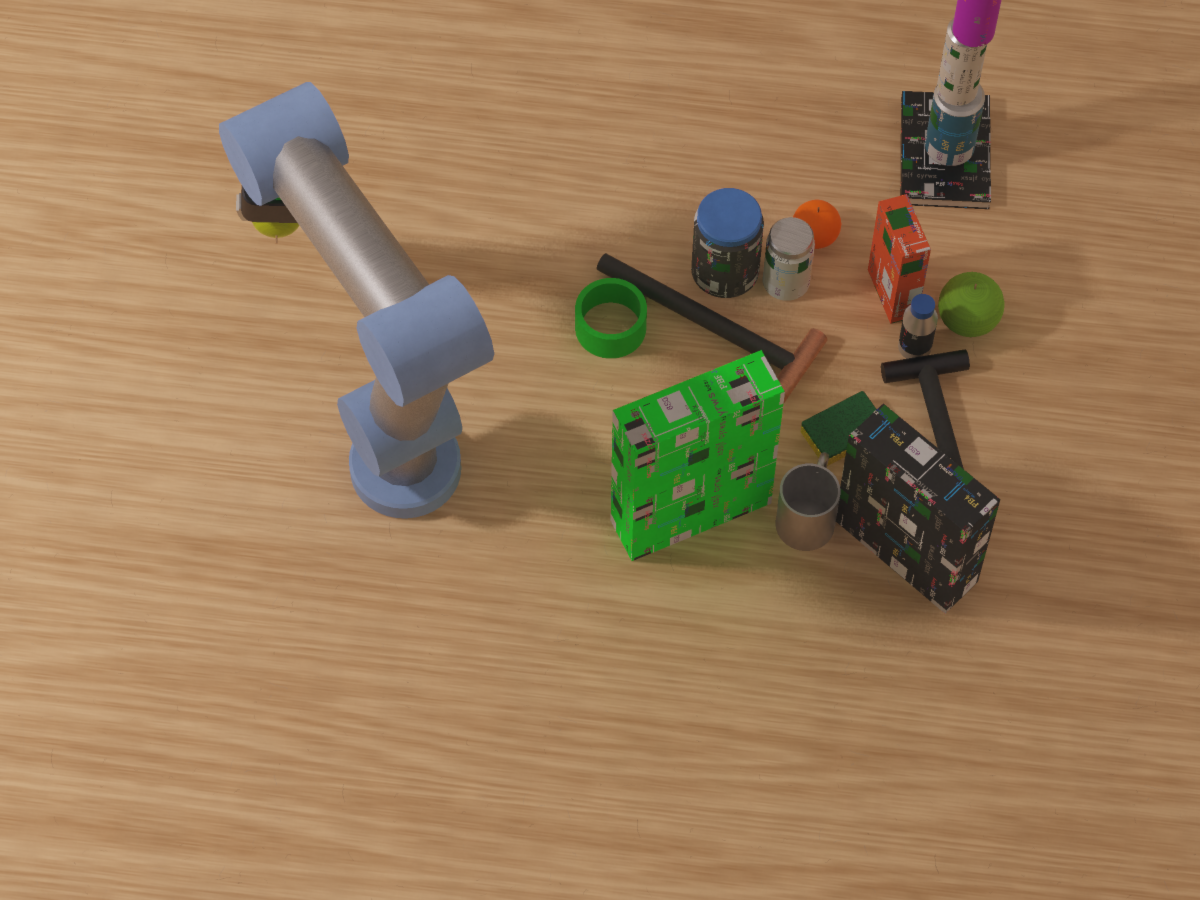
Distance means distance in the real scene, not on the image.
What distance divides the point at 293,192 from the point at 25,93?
76.8 centimetres

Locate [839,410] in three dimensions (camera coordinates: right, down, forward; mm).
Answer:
(302, -50, 3687)

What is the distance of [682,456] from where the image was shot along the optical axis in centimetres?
342.6

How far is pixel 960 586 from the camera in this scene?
3.546 metres

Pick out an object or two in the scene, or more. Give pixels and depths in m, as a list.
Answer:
- jar (788, 259): 3.707 m
- book (935, 176): 3.865 m

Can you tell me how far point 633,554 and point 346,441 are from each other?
1.308ft

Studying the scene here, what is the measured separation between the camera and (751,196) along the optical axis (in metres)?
3.706

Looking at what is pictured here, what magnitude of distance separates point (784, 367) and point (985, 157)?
1.399 feet

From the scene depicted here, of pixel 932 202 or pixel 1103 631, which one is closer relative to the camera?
pixel 1103 631

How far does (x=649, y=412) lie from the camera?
11.112 feet

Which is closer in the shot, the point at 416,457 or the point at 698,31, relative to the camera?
the point at 416,457

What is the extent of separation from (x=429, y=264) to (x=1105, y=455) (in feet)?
2.971

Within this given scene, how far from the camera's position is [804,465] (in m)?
3.574

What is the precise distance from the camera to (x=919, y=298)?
12.050 ft

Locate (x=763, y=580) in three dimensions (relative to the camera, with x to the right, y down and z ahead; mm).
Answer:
(202, 161, 3602)

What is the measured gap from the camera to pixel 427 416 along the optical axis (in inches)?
134.57

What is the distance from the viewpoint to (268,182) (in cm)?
336.2

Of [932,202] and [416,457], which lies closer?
[416,457]
